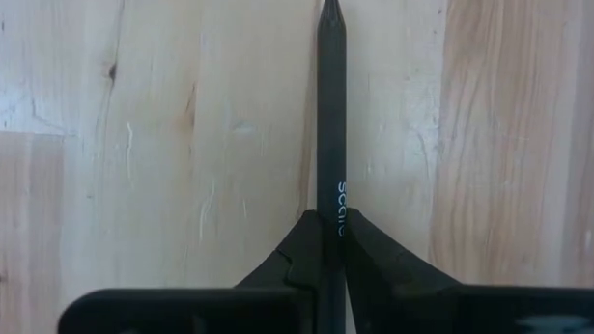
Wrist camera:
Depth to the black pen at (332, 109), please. It's 0.104 m away.
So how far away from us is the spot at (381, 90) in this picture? Its depth is about 0.107 m.
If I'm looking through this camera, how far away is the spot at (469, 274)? 0.106 m from the camera.
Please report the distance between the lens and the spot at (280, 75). Close to 0.110 m.
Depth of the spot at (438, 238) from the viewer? I'd say 0.107 m.
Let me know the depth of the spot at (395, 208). Estimated at 0.108 m.
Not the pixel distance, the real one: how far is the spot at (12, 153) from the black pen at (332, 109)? I get 0.121 m.
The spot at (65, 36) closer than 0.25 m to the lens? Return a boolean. True
